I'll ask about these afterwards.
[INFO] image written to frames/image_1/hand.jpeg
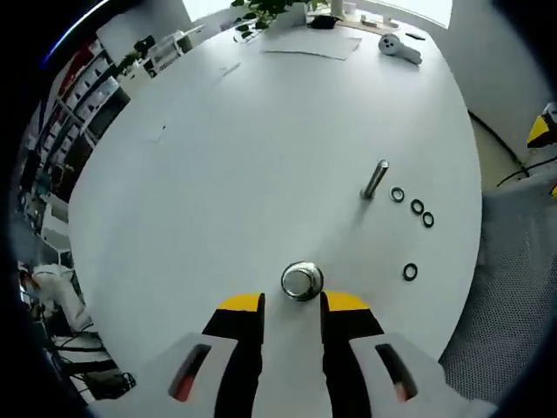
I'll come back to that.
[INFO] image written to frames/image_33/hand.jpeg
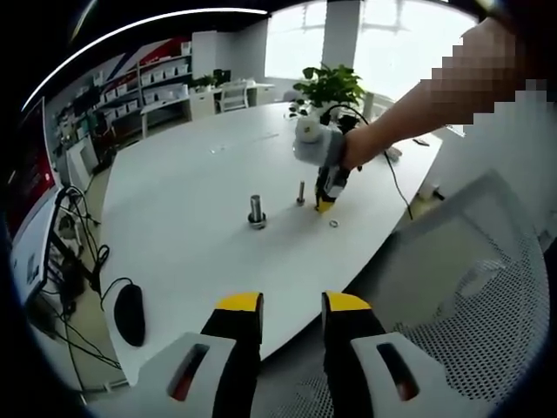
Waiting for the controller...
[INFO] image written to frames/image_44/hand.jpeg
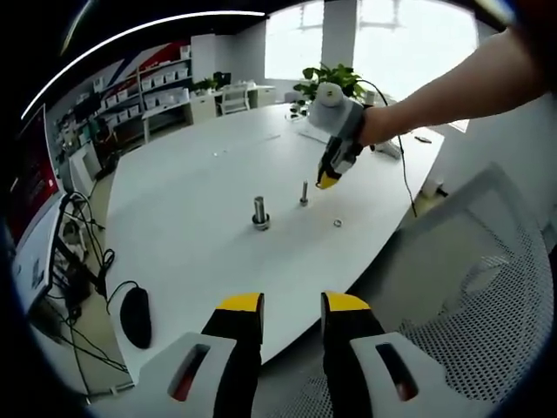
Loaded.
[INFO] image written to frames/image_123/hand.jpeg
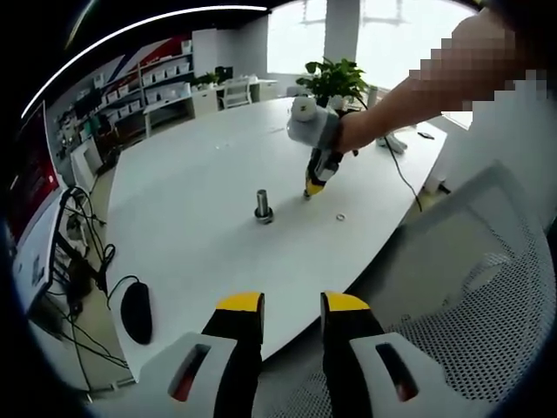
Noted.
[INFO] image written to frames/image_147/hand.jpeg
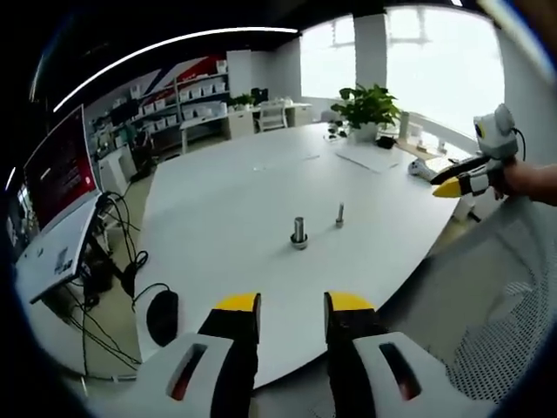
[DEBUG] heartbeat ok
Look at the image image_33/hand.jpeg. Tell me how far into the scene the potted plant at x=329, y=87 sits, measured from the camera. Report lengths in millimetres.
823 mm

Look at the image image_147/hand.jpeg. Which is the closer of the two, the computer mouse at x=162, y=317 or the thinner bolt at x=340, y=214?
the computer mouse

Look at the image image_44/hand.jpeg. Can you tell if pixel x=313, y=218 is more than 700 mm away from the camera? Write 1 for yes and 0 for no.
0

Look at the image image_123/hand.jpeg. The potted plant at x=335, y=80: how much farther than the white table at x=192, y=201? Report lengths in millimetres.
391 mm

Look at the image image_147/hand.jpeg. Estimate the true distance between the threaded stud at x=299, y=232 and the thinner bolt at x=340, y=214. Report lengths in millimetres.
115 mm

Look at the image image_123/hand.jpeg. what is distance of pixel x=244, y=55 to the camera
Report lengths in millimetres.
3454 mm

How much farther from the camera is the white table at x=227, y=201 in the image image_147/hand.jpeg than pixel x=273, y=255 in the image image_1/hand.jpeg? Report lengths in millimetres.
342 mm

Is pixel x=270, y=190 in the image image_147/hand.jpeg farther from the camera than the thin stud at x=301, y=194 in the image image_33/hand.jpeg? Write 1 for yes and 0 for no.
1

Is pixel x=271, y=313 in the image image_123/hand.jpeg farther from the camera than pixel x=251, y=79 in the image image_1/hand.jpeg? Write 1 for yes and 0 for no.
0

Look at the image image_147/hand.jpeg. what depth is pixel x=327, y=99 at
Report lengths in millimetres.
3164 mm

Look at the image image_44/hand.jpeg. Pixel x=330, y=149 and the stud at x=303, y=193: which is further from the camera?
the stud at x=303, y=193

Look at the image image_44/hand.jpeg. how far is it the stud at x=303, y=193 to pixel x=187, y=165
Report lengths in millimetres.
435 mm

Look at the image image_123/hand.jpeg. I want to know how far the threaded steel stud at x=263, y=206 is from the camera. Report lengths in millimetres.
337 mm

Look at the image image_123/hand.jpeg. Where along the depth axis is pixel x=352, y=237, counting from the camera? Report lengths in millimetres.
334 mm

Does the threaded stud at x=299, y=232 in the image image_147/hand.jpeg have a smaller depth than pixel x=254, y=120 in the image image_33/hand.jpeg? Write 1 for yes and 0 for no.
1

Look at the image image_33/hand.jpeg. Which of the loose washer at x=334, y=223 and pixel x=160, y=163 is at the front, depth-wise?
the loose washer at x=334, y=223

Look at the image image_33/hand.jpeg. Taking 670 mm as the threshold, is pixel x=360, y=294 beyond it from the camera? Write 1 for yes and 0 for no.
0

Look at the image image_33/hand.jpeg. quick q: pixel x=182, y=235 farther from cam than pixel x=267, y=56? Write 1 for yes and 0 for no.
0

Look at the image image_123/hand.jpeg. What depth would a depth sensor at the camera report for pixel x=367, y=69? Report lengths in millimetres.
1746 mm

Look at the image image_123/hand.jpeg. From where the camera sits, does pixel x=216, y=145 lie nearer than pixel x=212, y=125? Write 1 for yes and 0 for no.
1

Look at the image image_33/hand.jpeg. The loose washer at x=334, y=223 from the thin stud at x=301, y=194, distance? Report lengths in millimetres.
96 mm

